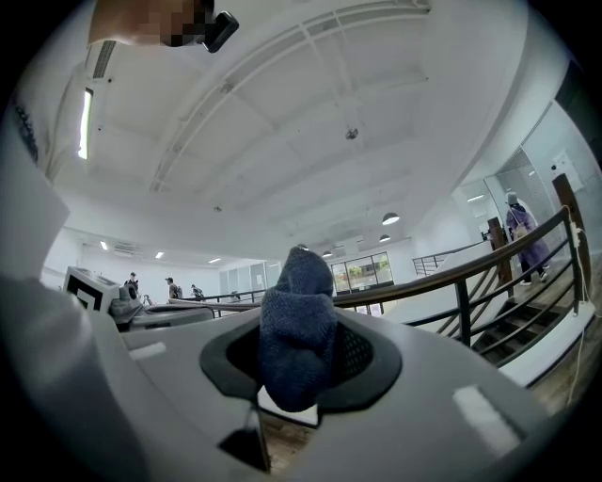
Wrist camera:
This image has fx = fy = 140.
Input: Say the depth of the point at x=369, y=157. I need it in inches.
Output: That's 121.0 in.
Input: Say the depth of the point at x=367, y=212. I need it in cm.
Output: Roughly 550.0 cm from the viewpoint.
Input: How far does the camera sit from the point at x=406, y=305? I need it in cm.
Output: Its depth is about 170.9 cm.
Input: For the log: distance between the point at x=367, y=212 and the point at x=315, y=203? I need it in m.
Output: Approximately 2.291 m.
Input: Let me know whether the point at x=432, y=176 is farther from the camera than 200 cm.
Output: yes
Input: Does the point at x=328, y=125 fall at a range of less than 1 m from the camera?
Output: no
